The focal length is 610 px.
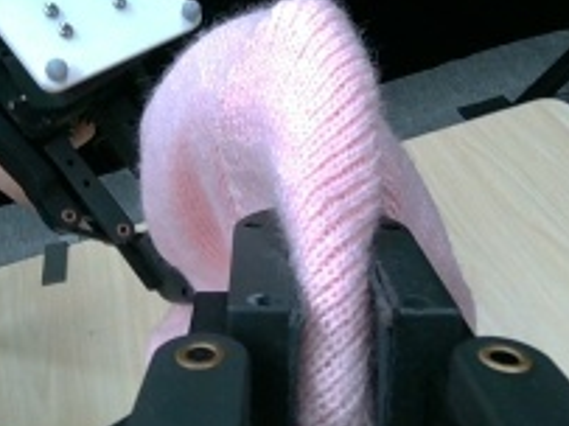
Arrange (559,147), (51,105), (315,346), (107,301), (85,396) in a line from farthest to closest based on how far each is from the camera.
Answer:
(559,147) > (107,301) > (85,396) > (51,105) > (315,346)

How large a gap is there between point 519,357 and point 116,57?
15.1cm

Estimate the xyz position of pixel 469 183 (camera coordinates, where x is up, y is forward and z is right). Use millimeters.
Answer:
(26, 544, 162)

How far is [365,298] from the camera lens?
0.088 meters

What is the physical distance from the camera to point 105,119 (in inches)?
9.49

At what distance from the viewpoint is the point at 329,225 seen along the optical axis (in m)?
0.090

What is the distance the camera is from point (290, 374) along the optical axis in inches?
3.15

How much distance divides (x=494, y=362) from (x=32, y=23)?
0.158 meters

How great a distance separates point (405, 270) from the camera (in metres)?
0.087

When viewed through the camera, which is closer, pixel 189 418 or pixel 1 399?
pixel 189 418

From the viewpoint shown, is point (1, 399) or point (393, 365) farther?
point (1, 399)

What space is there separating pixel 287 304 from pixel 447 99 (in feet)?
5.202

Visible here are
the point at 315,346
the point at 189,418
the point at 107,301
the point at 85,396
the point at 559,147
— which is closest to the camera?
the point at 189,418

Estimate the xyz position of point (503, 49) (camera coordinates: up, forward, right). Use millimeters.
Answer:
(443, 1672, 588)

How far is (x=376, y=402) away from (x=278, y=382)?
0.048ft

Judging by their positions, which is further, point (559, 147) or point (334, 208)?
point (559, 147)

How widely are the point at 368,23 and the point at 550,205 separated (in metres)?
0.915

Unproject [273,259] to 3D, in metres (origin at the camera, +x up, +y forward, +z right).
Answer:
(-0.007, 0.090, -0.002)

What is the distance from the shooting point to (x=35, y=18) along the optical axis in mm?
173

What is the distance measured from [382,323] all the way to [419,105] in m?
1.554

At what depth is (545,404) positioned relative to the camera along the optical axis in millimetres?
63

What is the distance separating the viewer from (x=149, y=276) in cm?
24.5

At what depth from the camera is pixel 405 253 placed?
0.301ft
